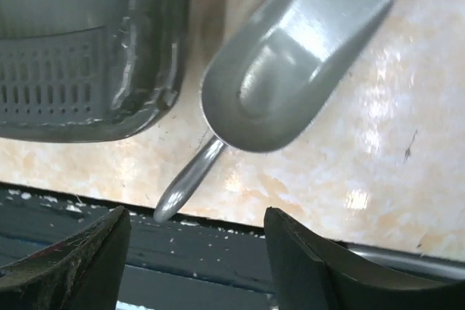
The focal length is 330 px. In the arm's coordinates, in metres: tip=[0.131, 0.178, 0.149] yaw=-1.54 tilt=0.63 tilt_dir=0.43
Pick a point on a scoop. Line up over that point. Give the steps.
Scoop: at (275, 72)
Spot straight below the gripper: (246, 147)
Offset right in the image ~ 0.021 m
Offset up in the image ~ 0.061 m
Image right, in the arm's axes = (cos(yaw), sin(yaw)) = (cos(-1.54), sin(-1.54)) = (0.031, -1.000)
Image up, in the arm's axes = (-sin(yaw), cos(yaw)) = (1.000, 0.031)
Move = offset right * image right + offset up * image up = 0.021 * (0.031, -1.000) + 0.061 * (1.000, 0.031) = (0.062, -0.019) m
New position = tip + move = (0.131, 0.178) + (0.062, -0.019) = (0.193, 0.159) m
Distance to move = sqrt(0.062**2 + (-0.019)**2) = 0.065 m
Lined up to begin with (within 0.02 m)? 0.065 >= 0.02, so no
